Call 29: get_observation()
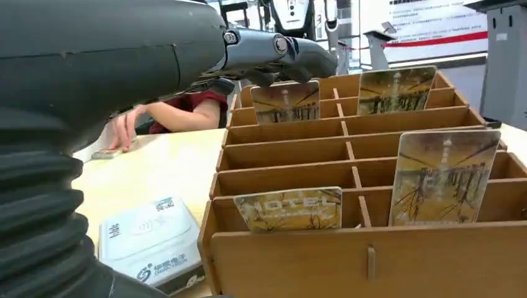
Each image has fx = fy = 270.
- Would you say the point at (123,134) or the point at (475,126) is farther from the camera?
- The point at (123,134)
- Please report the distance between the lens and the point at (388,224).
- 173 mm
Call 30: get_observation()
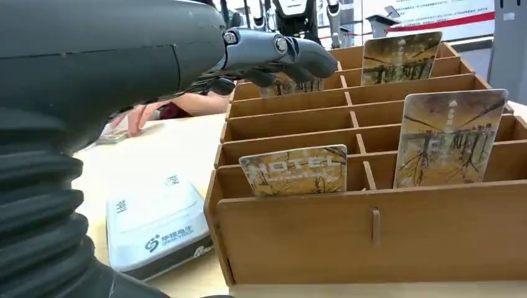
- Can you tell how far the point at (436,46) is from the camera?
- 194 mm
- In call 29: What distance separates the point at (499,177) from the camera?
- 177 mm
